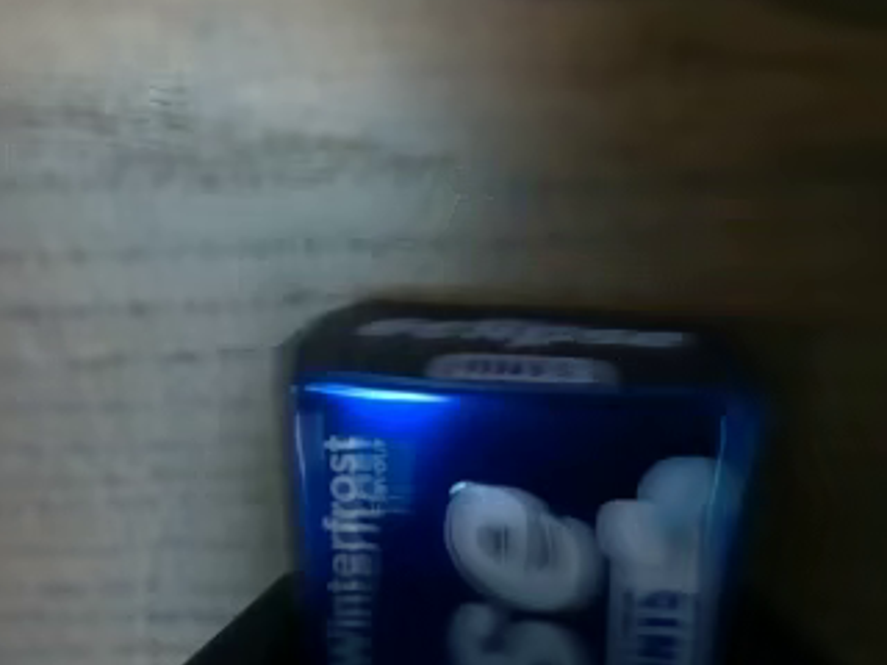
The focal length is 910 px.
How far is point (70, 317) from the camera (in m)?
0.091
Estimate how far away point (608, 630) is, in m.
0.073
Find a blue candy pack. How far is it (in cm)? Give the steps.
Location: (528, 441)
Edges: (300, 547), (738, 547)
Apparent size = 738 - 300 = 438 px
Actual size: about 3.5 cm
Depth = focal length * actual size / apparent size = 910 * 3.5 / 438 = 7.3 cm
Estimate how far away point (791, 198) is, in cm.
8.9
